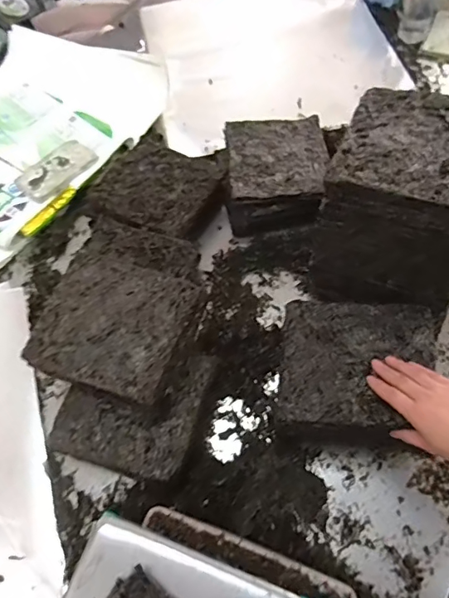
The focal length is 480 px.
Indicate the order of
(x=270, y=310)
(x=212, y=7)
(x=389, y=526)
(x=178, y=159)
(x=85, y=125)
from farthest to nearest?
(x=212, y=7), (x=85, y=125), (x=178, y=159), (x=270, y=310), (x=389, y=526)

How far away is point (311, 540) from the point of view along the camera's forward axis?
0.638 m

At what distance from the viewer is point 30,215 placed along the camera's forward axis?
89.8 centimetres

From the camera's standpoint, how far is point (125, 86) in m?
1.030

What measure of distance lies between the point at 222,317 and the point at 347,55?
719mm

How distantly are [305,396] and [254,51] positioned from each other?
0.903m

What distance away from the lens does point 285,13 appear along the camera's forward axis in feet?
4.564

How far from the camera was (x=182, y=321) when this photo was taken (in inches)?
25.89

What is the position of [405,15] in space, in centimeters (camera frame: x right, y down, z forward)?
(42.2, -66.1, 111.7)

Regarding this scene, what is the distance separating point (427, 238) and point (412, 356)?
154 mm

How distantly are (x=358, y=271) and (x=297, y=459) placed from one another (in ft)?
0.939

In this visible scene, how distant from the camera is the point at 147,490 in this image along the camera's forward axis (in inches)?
26.93

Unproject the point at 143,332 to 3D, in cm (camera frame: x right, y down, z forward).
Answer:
(-11.1, 4.5, 65.1)

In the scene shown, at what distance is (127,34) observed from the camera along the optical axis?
49.61 inches

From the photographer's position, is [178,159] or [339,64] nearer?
[178,159]

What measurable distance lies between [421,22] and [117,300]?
99.3cm

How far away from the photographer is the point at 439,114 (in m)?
0.594

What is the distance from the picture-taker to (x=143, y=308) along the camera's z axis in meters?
0.665

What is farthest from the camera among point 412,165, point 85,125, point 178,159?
point 85,125

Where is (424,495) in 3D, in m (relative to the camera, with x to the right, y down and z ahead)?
(0.277, 0.272, 0.658)

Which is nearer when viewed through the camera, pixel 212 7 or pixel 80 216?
pixel 80 216

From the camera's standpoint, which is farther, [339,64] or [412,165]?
[339,64]

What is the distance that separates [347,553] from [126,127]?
0.866 m
